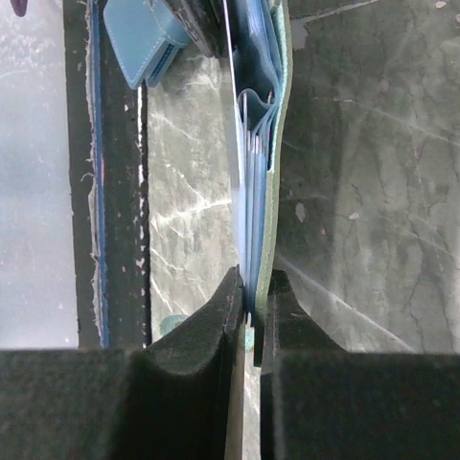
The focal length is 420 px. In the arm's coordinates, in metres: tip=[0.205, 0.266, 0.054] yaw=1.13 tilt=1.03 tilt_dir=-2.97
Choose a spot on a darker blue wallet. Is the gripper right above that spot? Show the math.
Darker blue wallet: pixel (138, 38)
Spot straight below the gripper: (333, 264)
Offset right in the picture ≈ -0.117 m
Offset up in the picture ≈ 0.117 m
Picture right, in the arm's axes = (cos(yaw), sin(yaw)) = (cos(1.13), sin(1.13)) = (0.427, 0.904)
Picture up, in the arm's axes = (-sin(yaw), cos(yaw)) = (-0.904, 0.427)
Move = offset right × picture right + offset up × picture up = -0.117 × (0.427, 0.904) + 0.117 × (-0.904, 0.427) = (-0.156, -0.056) m
Target = tip + move = (0.205, 0.266) + (-0.156, -0.056) = (0.049, 0.210) m
Length of the move = √((-0.156)² + (-0.056)²) = 0.166 m
Lined up (within 0.02 m)? 0.166 ≥ 0.02, so no
